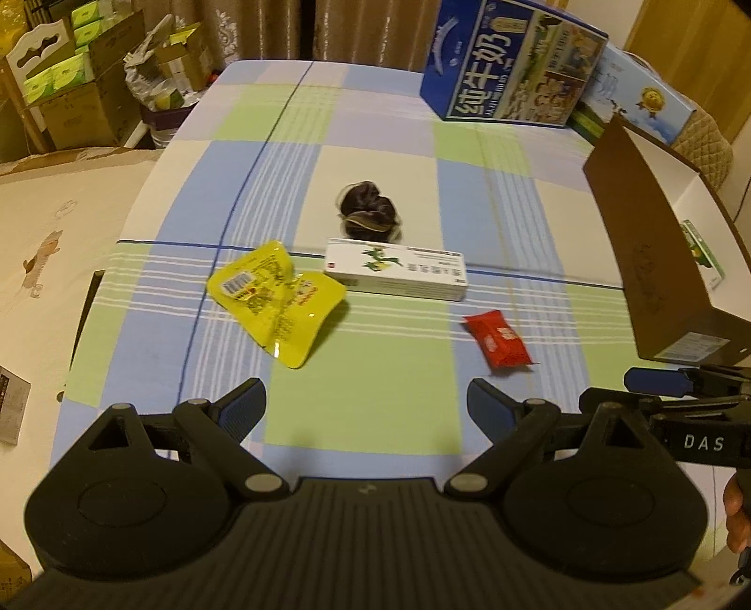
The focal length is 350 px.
### Which is smaller in real life, the red candy packet at pixel 500,340 or the long white medicine box at pixel 397,275?
The red candy packet

### Horizontally in the photo, is the path from the brown cardboard box at pixel 653,263 to the yellow snack packet at pixel 277,301 to the right or to the left?
Left

### Going by the image alone, is the brown cardboard box at pixel 653,263 on the right or the left of the red candy packet at pixel 500,340?
Right

### If the yellow snack packet at pixel 277,301 were picked up and set down at the long white medicine box at pixel 397,275, which way would it have moved across the image: left or right?
Right

### In this wrist-camera image, is the yellow snack packet at pixel 277,301 farther from the camera than the blue milk carton case at pixel 509,73 or closer to it?
Closer

### The brown cardboard box at pixel 653,263 is the destination. Which way should the dark hair scrunchie be pushed: left or right?
Right

### Tell me whether the blue milk carton case at pixel 509,73 has to head closer to the camera or farther from the camera to reach the red candy packet at pixel 500,340.
Closer

### Toward the blue milk carton case at pixel 509,73: must the brown cardboard box at pixel 653,263 shift left or right in the frame?
Left

